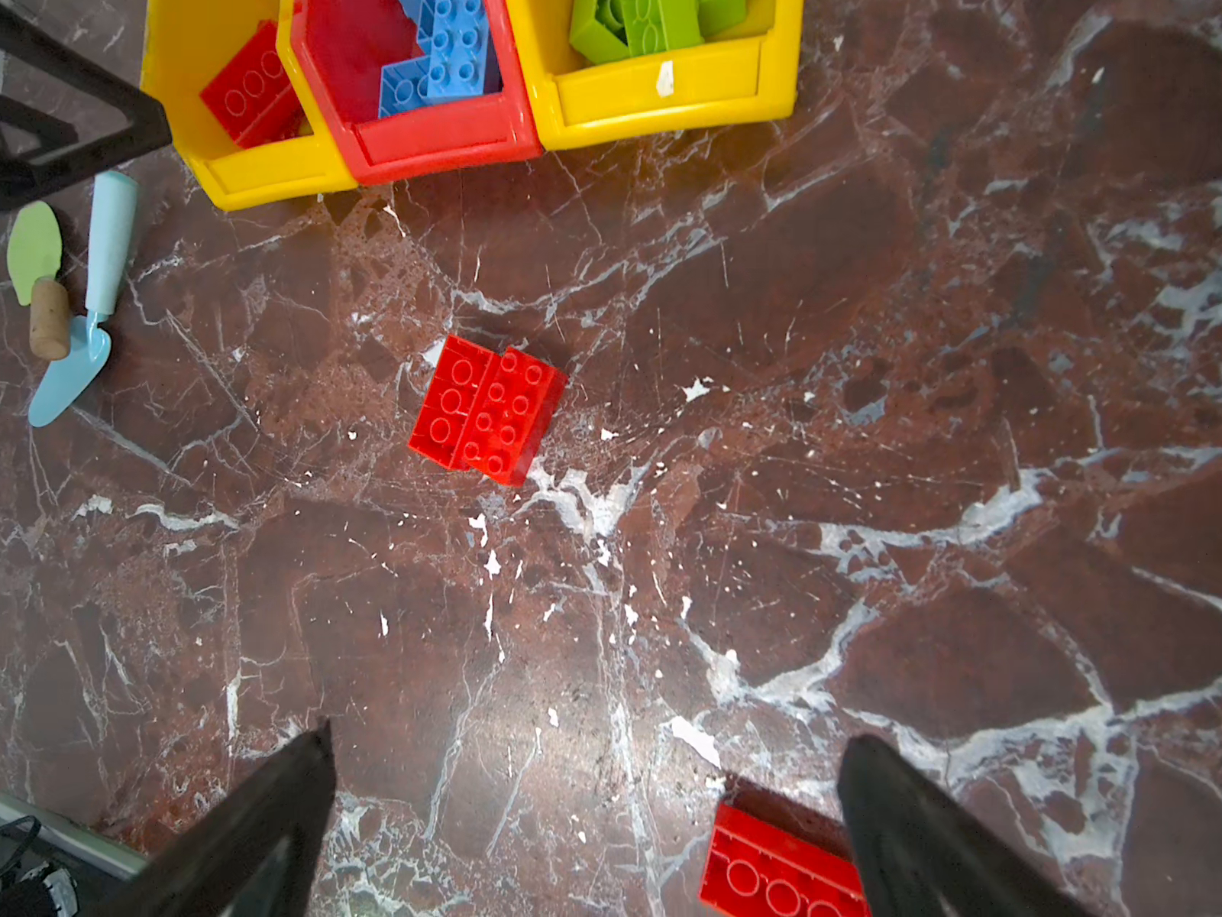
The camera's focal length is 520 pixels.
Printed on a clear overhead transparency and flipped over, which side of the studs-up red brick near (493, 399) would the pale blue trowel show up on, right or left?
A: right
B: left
A
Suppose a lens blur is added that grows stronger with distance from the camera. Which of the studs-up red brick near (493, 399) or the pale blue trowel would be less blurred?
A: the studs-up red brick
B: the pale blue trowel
A
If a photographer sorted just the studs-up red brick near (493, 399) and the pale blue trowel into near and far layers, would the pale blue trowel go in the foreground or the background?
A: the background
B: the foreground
A
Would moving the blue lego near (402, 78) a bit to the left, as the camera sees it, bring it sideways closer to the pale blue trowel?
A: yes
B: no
A
